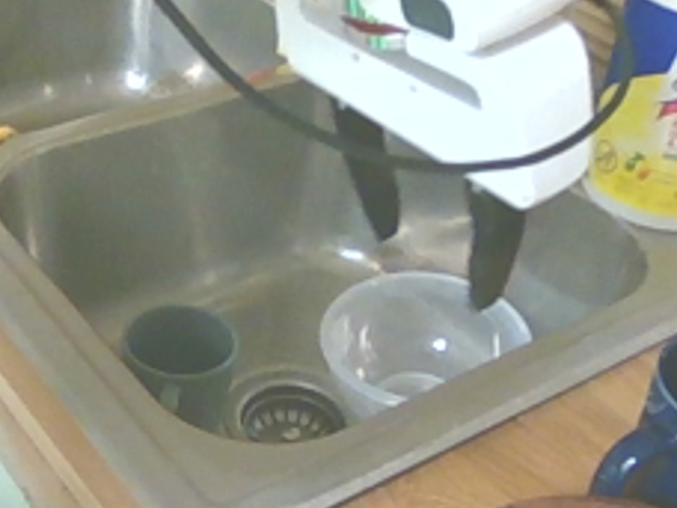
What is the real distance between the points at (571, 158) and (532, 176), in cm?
2.0
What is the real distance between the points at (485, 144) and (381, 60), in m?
0.074
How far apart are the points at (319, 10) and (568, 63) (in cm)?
15.2
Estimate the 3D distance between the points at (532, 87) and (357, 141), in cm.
16.4
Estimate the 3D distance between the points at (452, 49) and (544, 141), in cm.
5.4
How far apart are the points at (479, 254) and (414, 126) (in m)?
0.072
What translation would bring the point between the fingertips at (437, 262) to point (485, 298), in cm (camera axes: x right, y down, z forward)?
1.4, 1.9, -4.5
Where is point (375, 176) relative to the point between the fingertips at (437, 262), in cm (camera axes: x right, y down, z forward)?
-3.4, -4.8, 0.3
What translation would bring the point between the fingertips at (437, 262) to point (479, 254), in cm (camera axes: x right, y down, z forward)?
0.6, -0.4, -6.7
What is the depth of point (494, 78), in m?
0.466
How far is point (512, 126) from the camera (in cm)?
47.5
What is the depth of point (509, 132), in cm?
47.8
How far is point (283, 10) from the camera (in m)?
0.614
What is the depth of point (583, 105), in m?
0.483
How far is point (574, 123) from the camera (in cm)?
48.5
